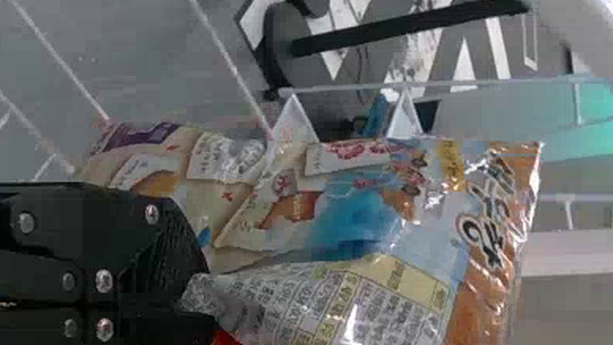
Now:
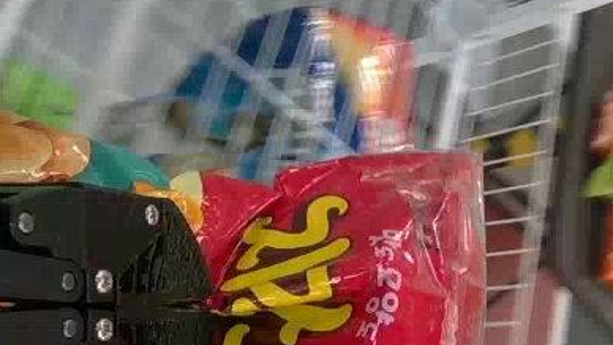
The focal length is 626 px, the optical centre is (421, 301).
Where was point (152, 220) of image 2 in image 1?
on the gripper
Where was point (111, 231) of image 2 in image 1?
on the gripper
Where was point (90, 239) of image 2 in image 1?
on the gripper
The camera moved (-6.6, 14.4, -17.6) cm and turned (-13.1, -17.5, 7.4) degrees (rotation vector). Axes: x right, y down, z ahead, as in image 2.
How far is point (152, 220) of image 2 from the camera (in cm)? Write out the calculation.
Same point in image 1: it moves with the camera, so can't triangulate
Depth ≈ 14.4 cm
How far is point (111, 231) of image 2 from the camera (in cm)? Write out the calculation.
Same point in image 1: it moves with the camera, so can't triangulate
Depth ≈ 13.2 cm
